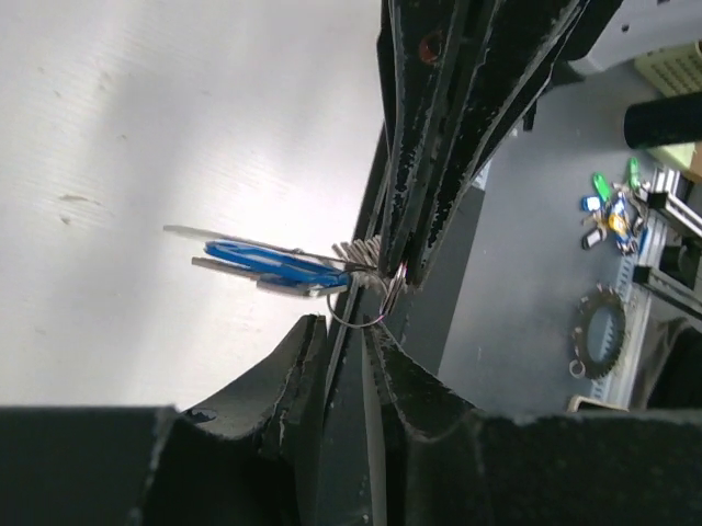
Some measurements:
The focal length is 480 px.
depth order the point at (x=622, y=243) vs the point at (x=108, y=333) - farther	the point at (x=622, y=243)
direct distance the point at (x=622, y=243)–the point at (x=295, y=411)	31 inches
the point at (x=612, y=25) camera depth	15 inches
